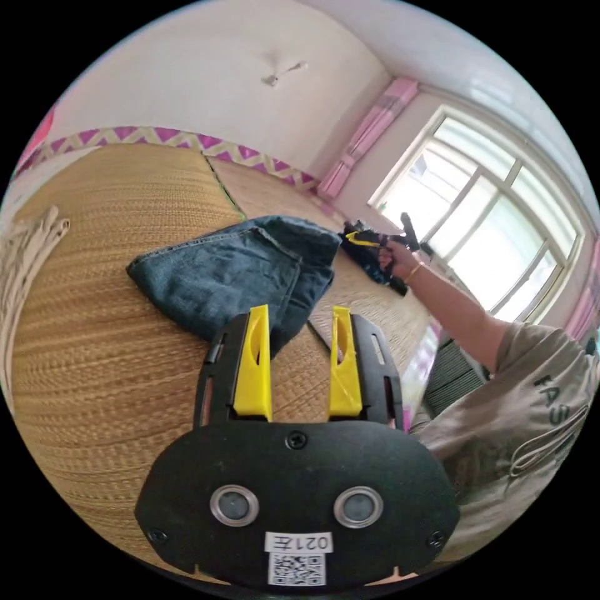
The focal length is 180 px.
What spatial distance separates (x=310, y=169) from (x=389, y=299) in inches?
101.06

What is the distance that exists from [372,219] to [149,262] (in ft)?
8.33

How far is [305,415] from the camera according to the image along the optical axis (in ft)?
0.83

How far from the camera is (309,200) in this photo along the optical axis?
1.74m

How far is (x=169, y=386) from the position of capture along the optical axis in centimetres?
17.7

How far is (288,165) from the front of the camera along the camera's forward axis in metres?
2.08

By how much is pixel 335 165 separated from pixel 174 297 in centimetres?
291.5

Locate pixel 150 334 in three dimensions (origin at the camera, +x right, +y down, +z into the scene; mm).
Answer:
(-224, 42, 202)

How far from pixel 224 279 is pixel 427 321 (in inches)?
48.69

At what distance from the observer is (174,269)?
0.902 ft

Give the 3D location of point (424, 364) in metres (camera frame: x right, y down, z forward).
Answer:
(0.505, 0.244, 0.599)

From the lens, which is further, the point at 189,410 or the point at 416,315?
the point at 416,315

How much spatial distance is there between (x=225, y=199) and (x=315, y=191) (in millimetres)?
2488

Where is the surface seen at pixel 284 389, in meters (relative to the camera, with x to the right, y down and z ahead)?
(-0.028, 0.136, 0.268)

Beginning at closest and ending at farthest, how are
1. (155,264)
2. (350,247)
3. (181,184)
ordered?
(155,264), (181,184), (350,247)

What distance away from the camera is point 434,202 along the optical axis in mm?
1666

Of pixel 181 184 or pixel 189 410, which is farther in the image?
pixel 181 184

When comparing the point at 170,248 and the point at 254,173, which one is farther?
the point at 254,173

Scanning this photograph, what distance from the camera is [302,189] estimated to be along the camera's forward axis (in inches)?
96.80

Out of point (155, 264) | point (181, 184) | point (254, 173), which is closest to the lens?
point (155, 264)

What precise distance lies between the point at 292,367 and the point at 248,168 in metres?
2.30

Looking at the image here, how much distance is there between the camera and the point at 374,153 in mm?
1867

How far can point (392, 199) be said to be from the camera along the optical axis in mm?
2005
